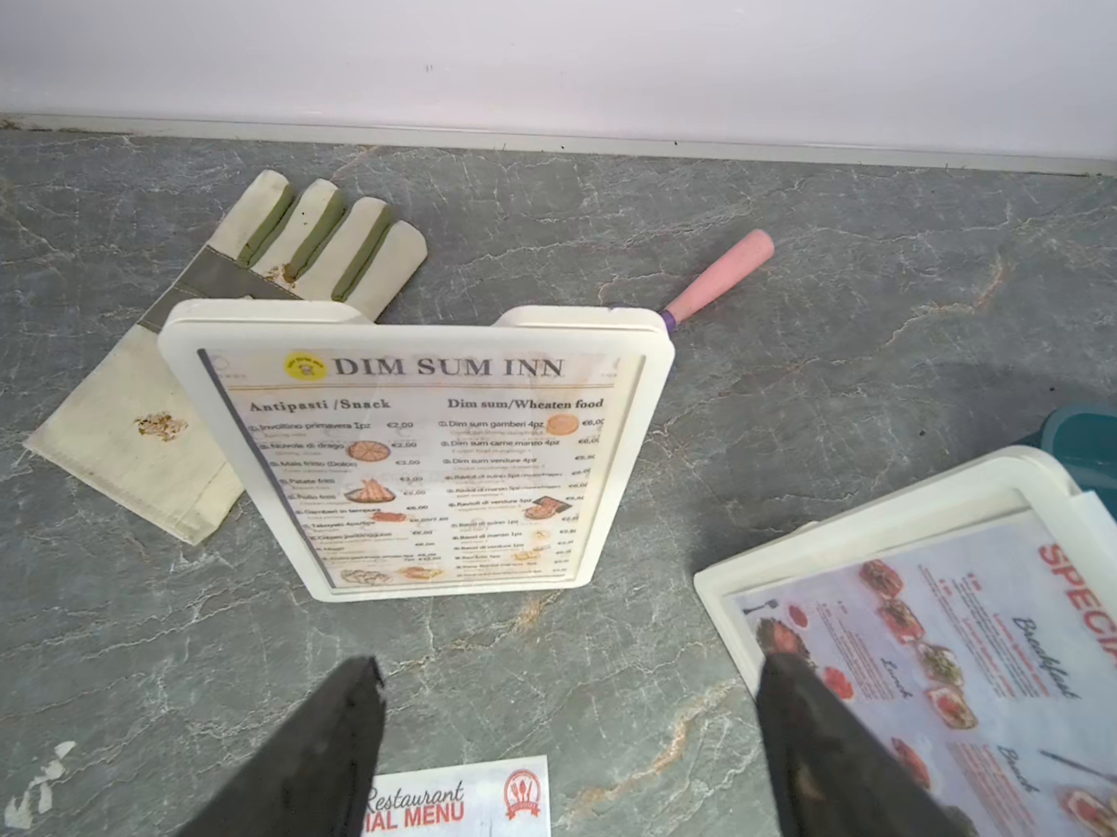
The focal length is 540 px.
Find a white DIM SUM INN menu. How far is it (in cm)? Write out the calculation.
Position in the image: (433, 461)
Edge pixels: (264, 470), (610, 459)
Size in pixels = √((610 − 264)² + (470 − 459)²) = 346 px
Real size ≈ 14.6 cm
Distance = focal length × real size / size in pixels = 540 × 14.6 / 346 = 22.8 cm
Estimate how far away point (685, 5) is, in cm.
42.3
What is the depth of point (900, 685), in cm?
23.9
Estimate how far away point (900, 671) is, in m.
0.237
